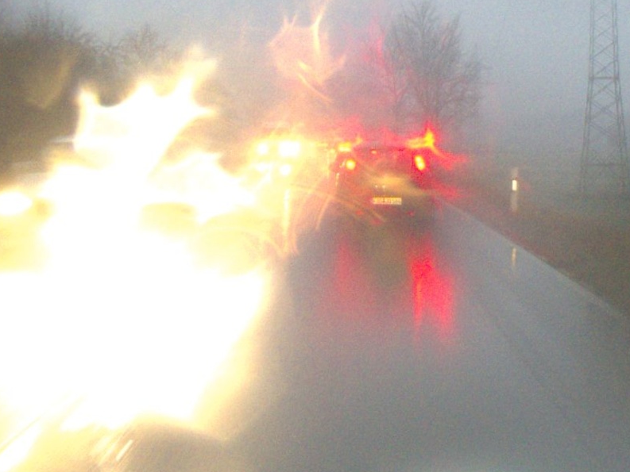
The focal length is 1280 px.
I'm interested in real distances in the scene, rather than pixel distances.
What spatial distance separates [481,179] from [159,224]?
9.37m

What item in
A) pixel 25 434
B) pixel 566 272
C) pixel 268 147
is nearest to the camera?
pixel 25 434

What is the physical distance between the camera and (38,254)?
16.7 m

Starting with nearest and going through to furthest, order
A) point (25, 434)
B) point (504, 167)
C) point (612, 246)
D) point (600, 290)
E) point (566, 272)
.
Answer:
point (25, 434), point (600, 290), point (566, 272), point (612, 246), point (504, 167)

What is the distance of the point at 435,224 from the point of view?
66.4ft

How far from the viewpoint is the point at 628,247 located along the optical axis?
1700 cm

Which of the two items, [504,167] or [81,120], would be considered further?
[504,167]

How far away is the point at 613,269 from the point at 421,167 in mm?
6153

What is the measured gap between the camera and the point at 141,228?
17009 mm

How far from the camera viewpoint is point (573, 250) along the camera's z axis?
17.3 m

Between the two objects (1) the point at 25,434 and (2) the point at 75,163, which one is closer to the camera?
(1) the point at 25,434

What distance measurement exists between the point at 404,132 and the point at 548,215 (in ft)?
16.8

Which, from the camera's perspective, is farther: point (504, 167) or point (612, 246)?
point (504, 167)

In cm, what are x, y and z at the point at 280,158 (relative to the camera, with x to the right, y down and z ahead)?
(-206, -449, 7728)

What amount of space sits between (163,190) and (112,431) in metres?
10.3

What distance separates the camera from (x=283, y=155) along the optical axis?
253 feet

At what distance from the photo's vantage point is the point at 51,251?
54.8 feet

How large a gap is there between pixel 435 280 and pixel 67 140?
21.7 feet

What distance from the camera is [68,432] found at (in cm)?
704

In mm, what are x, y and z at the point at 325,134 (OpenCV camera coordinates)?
(374, -3357, 44478)

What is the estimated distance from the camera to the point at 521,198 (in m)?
24.6

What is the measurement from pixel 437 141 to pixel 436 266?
1914 millimetres

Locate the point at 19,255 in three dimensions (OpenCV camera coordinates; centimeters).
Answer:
(-376, 21, 1670)
